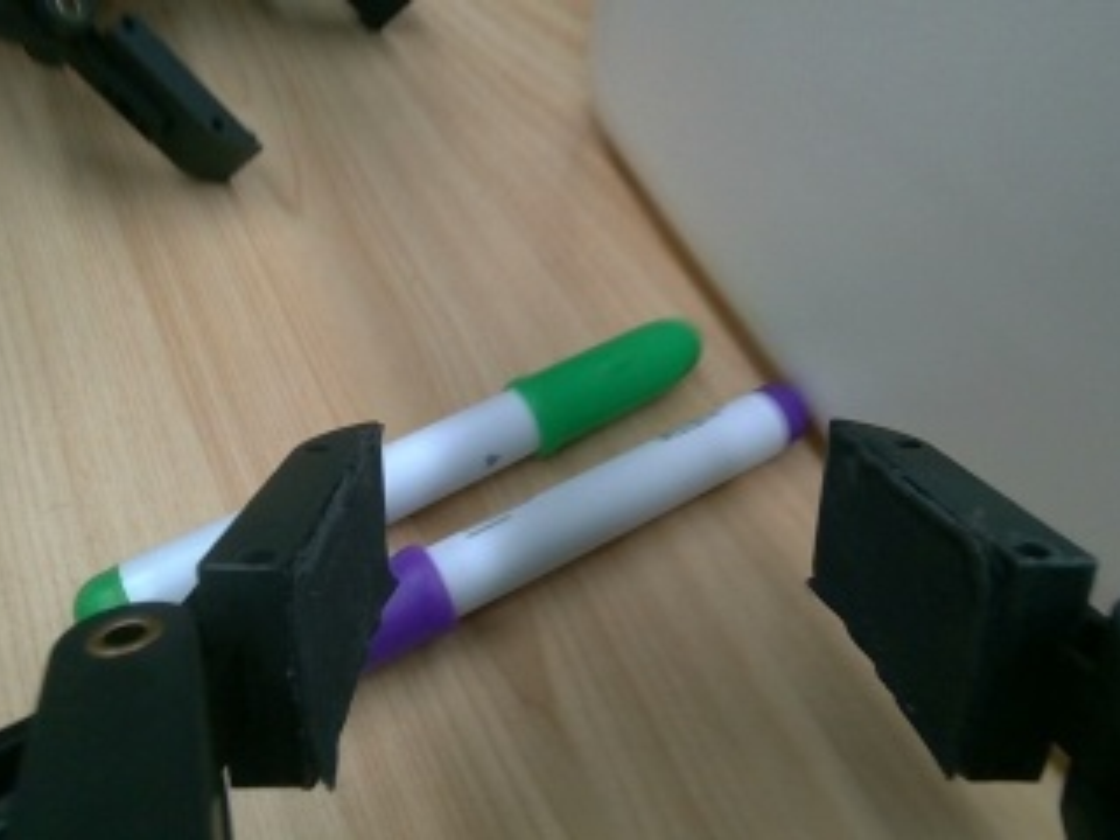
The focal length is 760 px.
Would a robot be mistaken if it reported that the purple cap located at (418, 621) appears right of the green cap located at (607, 379) in the camera image?
(A) yes
(B) no
-> (A) yes
In a left-right flipped copy of this picture, which side would the purple cap located at (418, 621) be on relative to the green cap located at (607, 379), right or left?
(A) right
(B) left
-> (A) right
